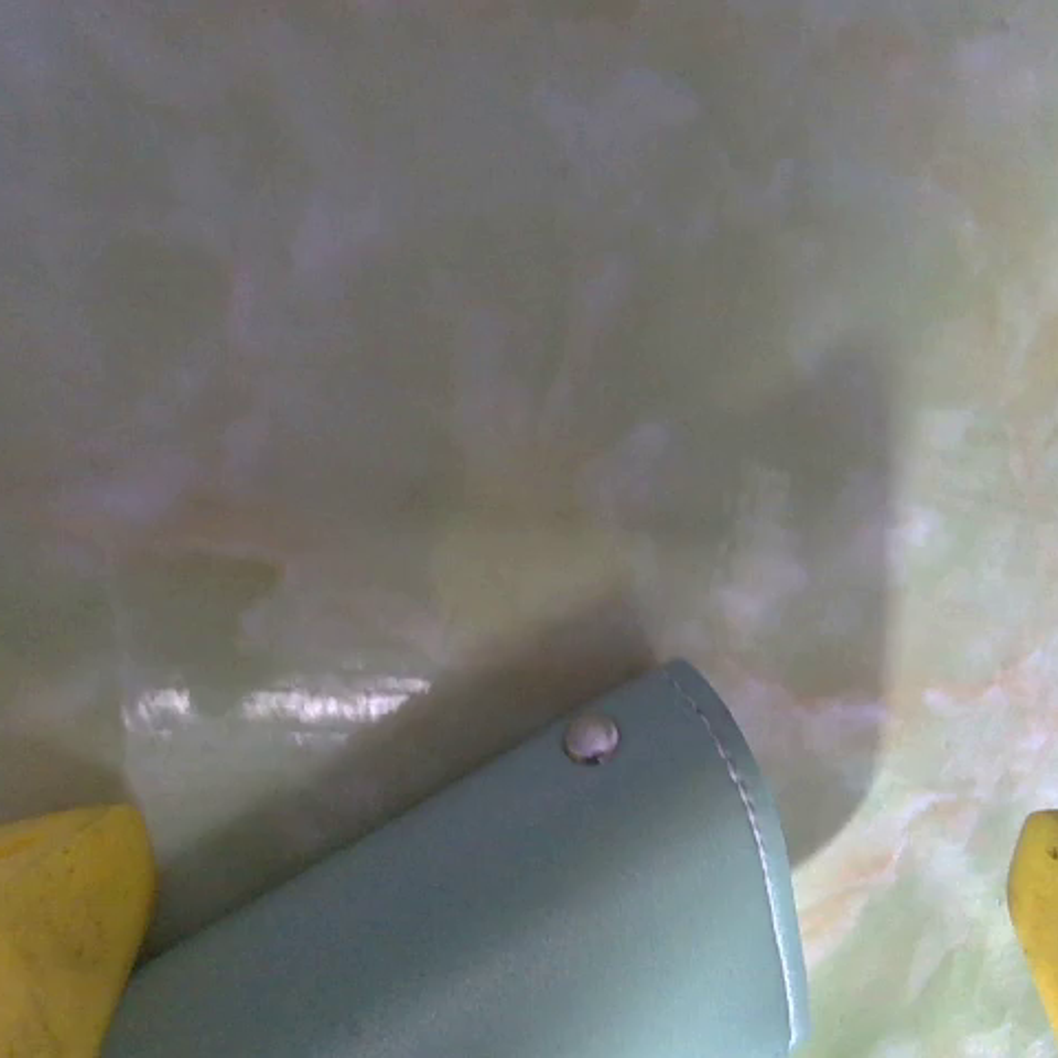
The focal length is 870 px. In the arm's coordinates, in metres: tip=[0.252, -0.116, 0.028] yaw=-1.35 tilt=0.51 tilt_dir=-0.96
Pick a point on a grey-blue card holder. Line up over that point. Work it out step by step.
Grey-blue card holder: at (527, 904)
Spot straight below the gripper: (577, 797)
Offset right in the image ≈ -0.008 m
Offset up in the image ≈ -0.008 m
Image right, in the arm's axes = (cos(yaw), sin(yaw)) = (cos(-1.35), sin(-1.35)) = (0.219, -0.976)
Image up, in the arm's axes = (-sin(yaw), cos(yaw)) = (0.976, 0.219)
Move = offset right × image right + offset up × image up = -0.008 × (0.219, -0.976) + (-0.008) × (0.976, 0.219) = (-0.010, 0.006) m
Target = tip + move = (0.252, -0.116) + (-0.010, 0.006) = (0.242, -0.110) m
Length of the move = √((-0.010)² + 0.006²) = 0.012 m
Lined up before the move (within 0.02 m)? 0.012 < 0.02, so yes
